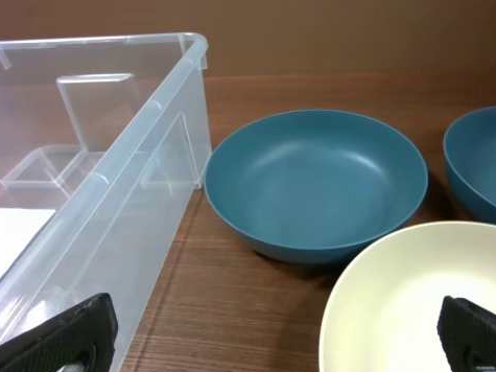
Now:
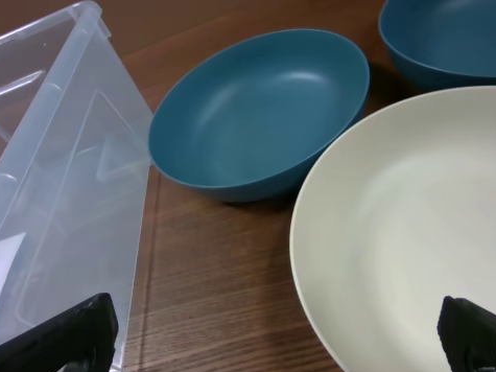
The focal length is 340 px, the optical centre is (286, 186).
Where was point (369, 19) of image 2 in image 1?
[429, 125]
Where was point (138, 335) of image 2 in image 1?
[136, 355]
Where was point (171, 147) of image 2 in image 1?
[223, 182]
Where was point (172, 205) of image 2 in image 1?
[204, 235]
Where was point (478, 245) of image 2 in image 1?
out of view
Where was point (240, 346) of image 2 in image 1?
out of view
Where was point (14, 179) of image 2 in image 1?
[106, 182]
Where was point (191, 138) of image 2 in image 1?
[241, 179]
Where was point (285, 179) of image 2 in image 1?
[327, 255]
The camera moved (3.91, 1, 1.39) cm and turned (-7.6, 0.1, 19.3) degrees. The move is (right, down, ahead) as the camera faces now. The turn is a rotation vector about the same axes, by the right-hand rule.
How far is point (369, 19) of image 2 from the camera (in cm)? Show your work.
Same point in image 1: (429, 125)
Lens distortion: small
Without the rotation = (429, 125) rotated by (7.6, -0.1, -19.3) degrees = (397, 32)
Shift in x = 397 − 369 = 28 px
Pixels from centre = 397 − 286 = 111 px
Depth = (focal length × move right − pixels from centre × move ahead) / shift = (340 × 3.91 − 111 × 1.39) / 28 = (1329.4 − 154.29) / 28 = 1175.11 / 28 = 42.0 cm
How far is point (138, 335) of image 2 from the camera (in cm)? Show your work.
Same point in image 1: (136, 355)
Lens distortion: small
Without the rotation = (136, 355) rotated by (7.6, -0.1, -19.3) degrees = (198, 340)
Shift in x = 198 − 138 = 60 px
Pixels from centre = 198 − 286 = -88 px
Depth = (focal length × move right − pixels from centre × move ahead) / shift = (340 × 3.91 − (-88) × 1.39) / 60 = (1329.4 − (-122.32)) / 60 = 1451.72 / 60 = 24.2 cm
